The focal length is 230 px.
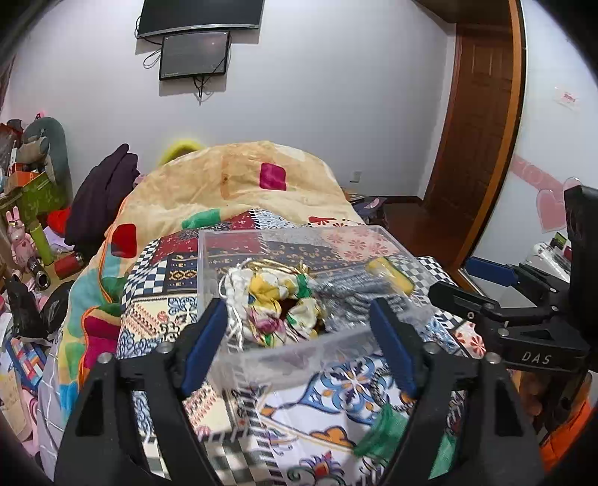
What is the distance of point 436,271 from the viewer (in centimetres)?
38.1

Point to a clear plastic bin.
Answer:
(209, 258)

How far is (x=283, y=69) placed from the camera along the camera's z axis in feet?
3.706

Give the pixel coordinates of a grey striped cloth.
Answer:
[348,292]

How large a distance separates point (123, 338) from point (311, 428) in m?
0.217

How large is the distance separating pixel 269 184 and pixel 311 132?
0.997 m

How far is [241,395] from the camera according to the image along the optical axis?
0.558 ft

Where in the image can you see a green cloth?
(389, 434)

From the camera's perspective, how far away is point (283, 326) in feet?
0.624

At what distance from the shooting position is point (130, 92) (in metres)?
0.861

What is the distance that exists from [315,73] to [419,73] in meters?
0.993

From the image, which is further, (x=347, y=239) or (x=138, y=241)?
(x=138, y=241)

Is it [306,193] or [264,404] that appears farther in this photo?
[306,193]

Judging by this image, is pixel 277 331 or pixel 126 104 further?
pixel 126 104

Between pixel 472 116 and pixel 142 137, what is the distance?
2495 mm

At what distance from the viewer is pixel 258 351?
0.141m

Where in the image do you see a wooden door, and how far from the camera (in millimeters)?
(478, 123), 1282 millimeters

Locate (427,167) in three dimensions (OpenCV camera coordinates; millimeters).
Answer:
(1290, -747, 1970)

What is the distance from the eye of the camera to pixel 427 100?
1.541m

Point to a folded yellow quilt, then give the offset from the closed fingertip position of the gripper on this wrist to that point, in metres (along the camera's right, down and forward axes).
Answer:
(239, 180), offset (-0.170, -0.211, 0.496)

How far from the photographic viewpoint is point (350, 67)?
1223mm

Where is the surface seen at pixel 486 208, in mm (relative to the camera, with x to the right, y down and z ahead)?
(1016, -179, 938)

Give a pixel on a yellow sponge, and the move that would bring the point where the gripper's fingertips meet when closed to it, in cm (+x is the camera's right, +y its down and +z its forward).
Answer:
(391, 277), offset (10.4, 0.5, 11.4)
